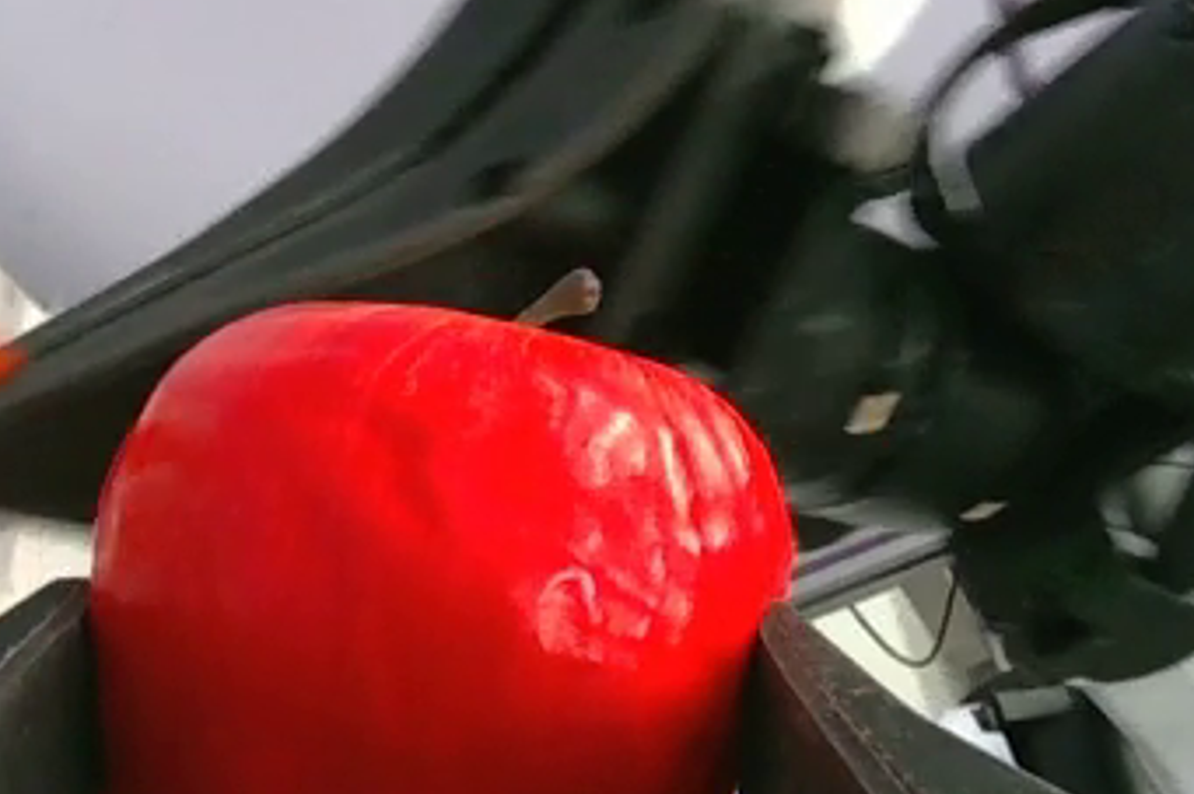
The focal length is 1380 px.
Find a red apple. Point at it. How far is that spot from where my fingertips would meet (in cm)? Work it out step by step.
Where the fingertips would meet: pixel (412, 637), depth ≈ 14.9 cm
Red apple: pixel (435, 585), depth ≈ 11.6 cm
Forward = object depth - fingertip depth = 11.6 - 14.9 = -3.3 cm
Right of the fingertips ≈ 0.3 cm
Down from the fingertips ≈ -0.8 cm
Distance = sqrt(forward^2 + right^2 + down^2) = sqrt((-3.3)^2 + 0.3^2 + (-0.8)^2) = 3.4 cm
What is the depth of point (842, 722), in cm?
10.5
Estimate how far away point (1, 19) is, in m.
0.58
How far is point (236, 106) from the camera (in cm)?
61.9
